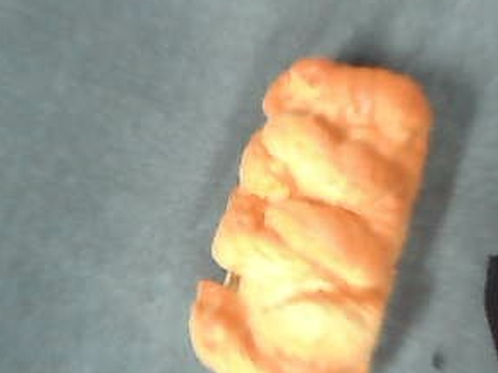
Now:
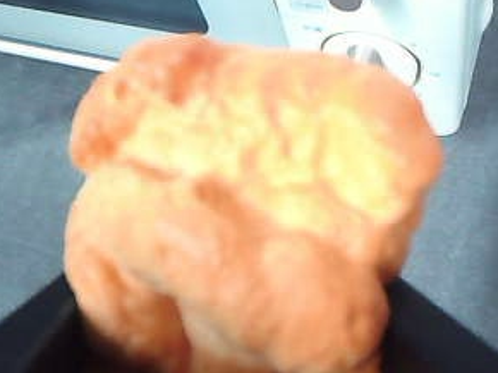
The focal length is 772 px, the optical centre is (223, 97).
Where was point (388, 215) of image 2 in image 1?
moved
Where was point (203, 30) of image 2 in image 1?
out of view
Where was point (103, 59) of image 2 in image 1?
out of view
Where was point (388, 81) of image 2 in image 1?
moved
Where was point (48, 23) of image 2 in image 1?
out of view
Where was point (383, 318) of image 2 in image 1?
on the gripper
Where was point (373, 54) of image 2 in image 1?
out of view
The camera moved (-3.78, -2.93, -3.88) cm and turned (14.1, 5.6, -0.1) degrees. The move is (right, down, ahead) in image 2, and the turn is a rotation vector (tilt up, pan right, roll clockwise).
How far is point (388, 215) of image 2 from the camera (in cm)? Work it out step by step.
Same point in image 1: it moved, so can't triangulate
Depth by eye ~ 9.3 cm
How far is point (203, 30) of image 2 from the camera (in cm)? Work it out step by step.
Same point in image 1: out of view, so can't triangulate
Depth by eye ~ 31.4 cm
